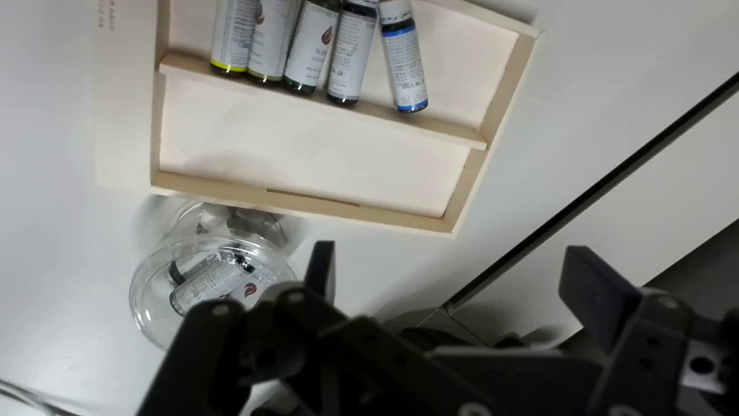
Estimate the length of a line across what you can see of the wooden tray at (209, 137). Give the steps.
Physical span ≈ 28.5 cm
Opposite edges: (95, 69), (503, 124)
Span in pixels = √((503 − 95)² + (124 − 69)²) = 412 px
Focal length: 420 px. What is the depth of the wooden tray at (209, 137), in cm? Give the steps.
Depth = focal length × physical span ÷ span in pixels = 420 × 28.5 ÷ 412 = 29.1 cm
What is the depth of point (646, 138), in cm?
39.7
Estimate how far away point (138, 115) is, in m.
0.280
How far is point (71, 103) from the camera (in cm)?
29.0
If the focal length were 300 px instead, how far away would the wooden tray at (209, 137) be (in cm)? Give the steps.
Depth = focal length × physical span ÷ span in pixels = 300 × 28.5 ÷ 412 = 20.8 cm
